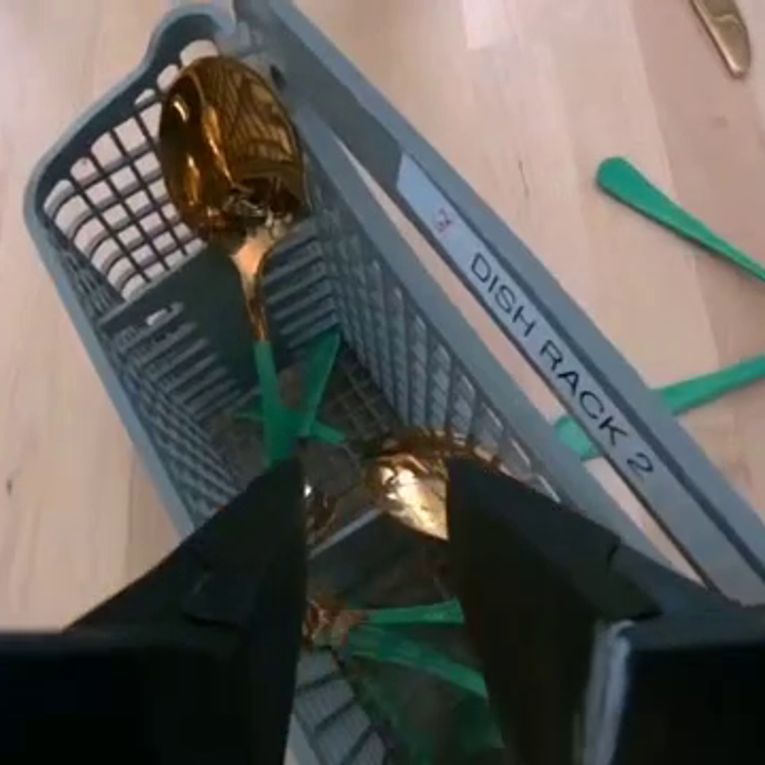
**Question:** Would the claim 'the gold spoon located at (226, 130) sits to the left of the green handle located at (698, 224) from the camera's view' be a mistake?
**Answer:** No.

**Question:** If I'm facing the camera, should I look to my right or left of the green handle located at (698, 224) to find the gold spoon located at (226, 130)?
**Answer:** Right.

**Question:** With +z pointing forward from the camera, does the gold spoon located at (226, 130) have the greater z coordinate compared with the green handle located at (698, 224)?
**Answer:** No.

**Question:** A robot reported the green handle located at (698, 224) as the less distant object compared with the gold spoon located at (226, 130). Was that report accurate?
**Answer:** No.

